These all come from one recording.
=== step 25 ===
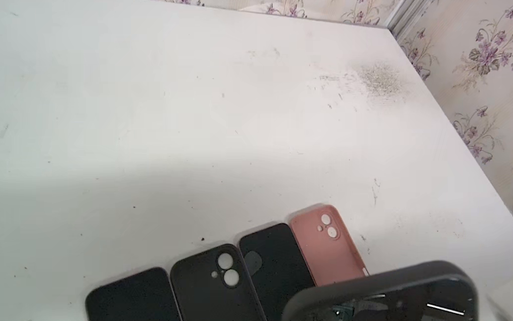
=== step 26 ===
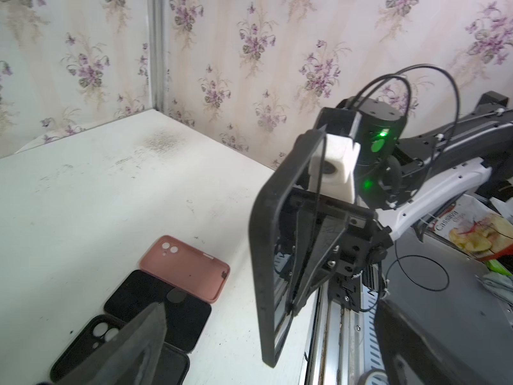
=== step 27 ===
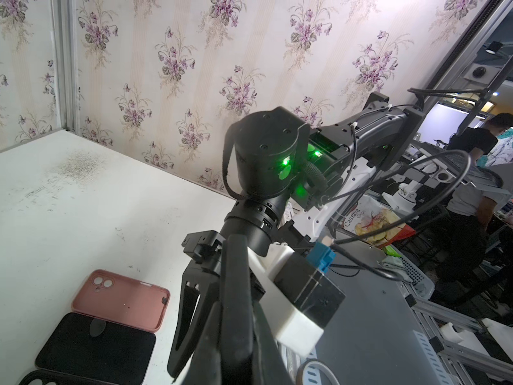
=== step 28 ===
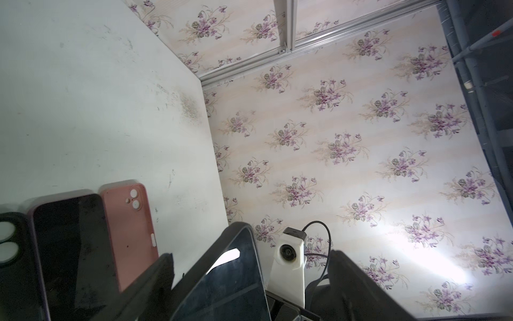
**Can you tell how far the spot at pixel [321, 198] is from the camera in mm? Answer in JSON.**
{"estimate_mm": 722}

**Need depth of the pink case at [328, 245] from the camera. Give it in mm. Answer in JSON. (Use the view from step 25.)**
{"estimate_mm": 416}

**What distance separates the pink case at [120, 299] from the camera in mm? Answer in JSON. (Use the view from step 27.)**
{"estimate_mm": 370}

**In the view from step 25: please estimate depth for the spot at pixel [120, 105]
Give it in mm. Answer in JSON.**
{"estimate_mm": 429}

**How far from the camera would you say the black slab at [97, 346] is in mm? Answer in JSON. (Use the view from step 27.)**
{"estimate_mm": 308}

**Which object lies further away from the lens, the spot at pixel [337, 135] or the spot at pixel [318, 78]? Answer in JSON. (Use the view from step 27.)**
{"estimate": "spot at pixel [318, 78]"}

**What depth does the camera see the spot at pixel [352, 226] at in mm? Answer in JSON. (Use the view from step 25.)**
{"estimate_mm": 447}

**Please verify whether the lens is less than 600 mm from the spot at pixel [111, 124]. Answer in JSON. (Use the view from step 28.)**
{"estimate": true}

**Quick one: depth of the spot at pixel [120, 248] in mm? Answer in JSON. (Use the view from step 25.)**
{"estimate_mm": 340}

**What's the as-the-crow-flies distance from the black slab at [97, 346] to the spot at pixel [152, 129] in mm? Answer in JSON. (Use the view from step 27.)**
{"estimate_mm": 621}

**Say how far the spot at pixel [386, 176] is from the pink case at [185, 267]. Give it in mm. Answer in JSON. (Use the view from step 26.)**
{"estimate_mm": 369}

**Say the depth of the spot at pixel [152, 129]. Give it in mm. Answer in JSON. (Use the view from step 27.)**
{"estimate_mm": 737}

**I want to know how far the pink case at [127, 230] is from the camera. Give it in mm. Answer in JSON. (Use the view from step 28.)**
{"estimate_mm": 280}

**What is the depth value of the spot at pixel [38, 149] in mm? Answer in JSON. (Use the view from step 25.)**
{"estimate_mm": 368}

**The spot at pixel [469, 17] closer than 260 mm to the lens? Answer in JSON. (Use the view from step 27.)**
{"estimate": false}

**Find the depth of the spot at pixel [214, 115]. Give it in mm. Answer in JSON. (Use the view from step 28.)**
{"estimate_mm": 813}

